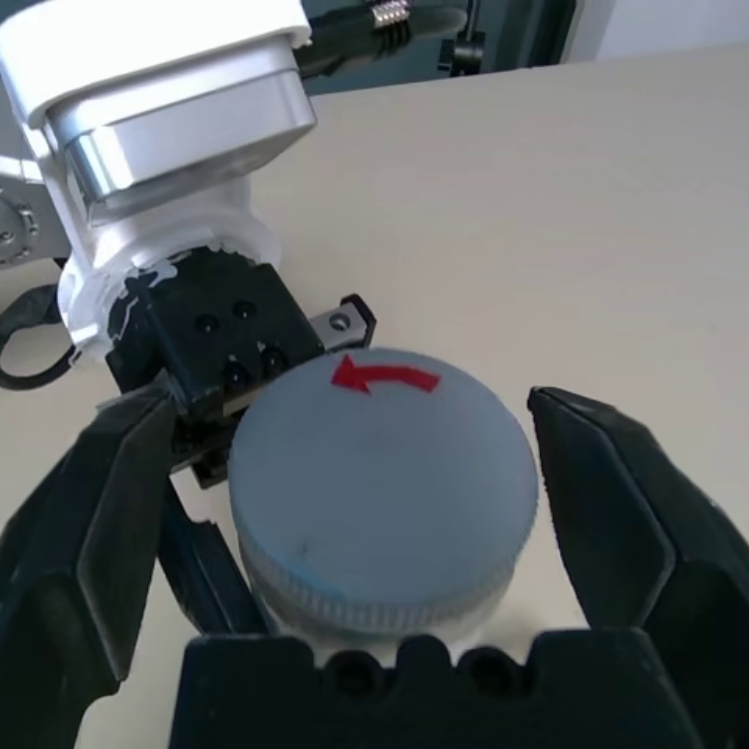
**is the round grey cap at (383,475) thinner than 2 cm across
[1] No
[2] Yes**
1

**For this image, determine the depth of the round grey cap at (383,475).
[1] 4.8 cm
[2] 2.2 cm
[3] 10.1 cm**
3

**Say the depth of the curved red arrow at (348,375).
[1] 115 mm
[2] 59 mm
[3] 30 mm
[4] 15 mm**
1

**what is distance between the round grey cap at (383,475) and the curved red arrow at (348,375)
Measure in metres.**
0.022 m

